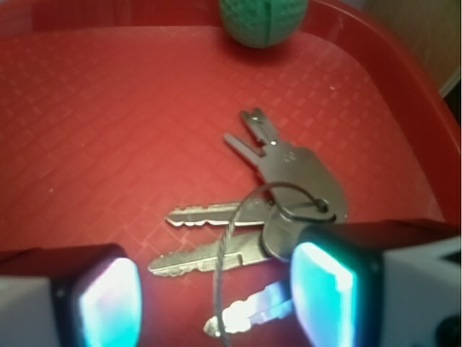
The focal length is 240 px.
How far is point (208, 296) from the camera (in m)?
0.071
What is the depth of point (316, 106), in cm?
10.9
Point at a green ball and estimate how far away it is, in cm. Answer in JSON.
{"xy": [257, 23], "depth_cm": 9.8}
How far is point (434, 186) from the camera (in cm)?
9.3
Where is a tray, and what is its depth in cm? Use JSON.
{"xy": [123, 93], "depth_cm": 9.6}
